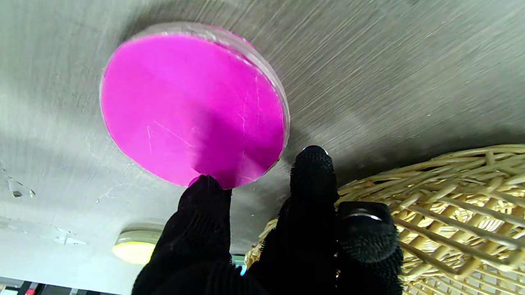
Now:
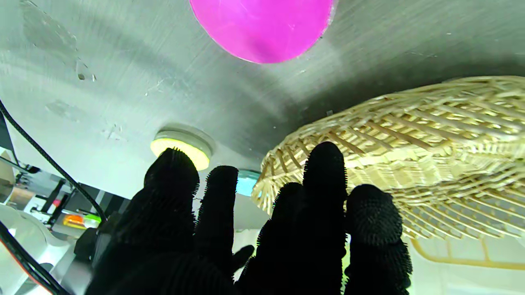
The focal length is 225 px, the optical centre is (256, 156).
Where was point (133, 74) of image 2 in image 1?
[77, 186]
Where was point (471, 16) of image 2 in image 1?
[450, 97]
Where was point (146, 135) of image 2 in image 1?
[108, 237]
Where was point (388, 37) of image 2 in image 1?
[361, 125]
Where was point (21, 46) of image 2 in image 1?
out of view
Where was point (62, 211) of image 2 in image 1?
out of view
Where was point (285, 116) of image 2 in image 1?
[262, 204]
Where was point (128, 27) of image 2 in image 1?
[58, 145]
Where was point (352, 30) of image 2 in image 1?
[318, 123]
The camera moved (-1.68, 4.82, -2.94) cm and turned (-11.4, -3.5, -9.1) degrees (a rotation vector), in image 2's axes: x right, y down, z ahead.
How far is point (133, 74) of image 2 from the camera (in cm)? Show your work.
Match in image 1: (77, 186)
Lens distortion: small
Without the rotation = (77, 186) rotated by (11.4, 3.5, 9.1) degrees = (99, 114)
Disparity in y = 114 − 74 = 40 px
Pixels from centre = 114 − 156 = -42 px
Depth = (focal length × move down − pixels from centre × move ahead) / disparity = (225 × 4.82 − (-42) × (-2.94)) / 40 = (1084.5 − 123.48) / 40 = 961.02 / 40 = 24.0 cm
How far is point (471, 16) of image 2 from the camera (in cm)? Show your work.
Match in image 1: (450, 97)
Lens distortion: too large to triangulate
Depth by eye ≈ 12.9 cm
